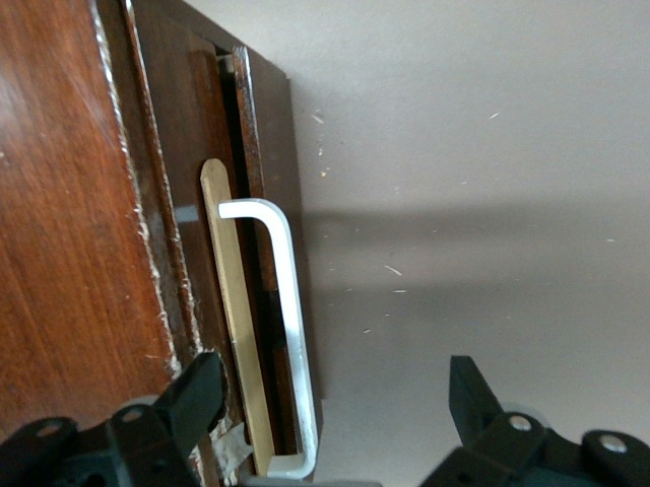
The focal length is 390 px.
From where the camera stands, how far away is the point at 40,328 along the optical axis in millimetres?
158

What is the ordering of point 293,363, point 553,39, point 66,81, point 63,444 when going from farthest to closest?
point 553,39
point 293,363
point 66,81
point 63,444

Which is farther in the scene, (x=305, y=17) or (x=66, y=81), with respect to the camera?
(x=305, y=17)

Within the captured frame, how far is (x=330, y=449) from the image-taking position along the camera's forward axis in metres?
0.415

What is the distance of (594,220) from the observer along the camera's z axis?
0.322m

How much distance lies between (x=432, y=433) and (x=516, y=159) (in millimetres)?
276

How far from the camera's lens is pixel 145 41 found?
5.53 inches

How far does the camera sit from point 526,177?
0.318 metres

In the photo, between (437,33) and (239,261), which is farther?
(437,33)

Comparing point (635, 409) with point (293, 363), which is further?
point (635, 409)

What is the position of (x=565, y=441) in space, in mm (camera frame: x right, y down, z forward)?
(57, 47, 94)

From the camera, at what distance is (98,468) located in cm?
9.1

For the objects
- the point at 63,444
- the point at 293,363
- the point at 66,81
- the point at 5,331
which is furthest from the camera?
the point at 293,363

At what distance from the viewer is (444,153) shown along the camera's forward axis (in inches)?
12.60

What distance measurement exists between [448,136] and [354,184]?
0.084m

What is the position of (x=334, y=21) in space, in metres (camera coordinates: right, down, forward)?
(0.005, -0.175, 0.302)

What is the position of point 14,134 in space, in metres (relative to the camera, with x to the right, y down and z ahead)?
(-0.109, -0.040, 0.136)

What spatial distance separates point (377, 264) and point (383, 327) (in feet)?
0.205

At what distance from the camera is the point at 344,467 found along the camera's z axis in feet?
1.376

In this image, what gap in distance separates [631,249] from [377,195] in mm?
216

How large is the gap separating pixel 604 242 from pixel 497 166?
0.113m

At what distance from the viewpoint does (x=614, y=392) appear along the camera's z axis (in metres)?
0.362

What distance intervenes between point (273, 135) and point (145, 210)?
0.444 ft
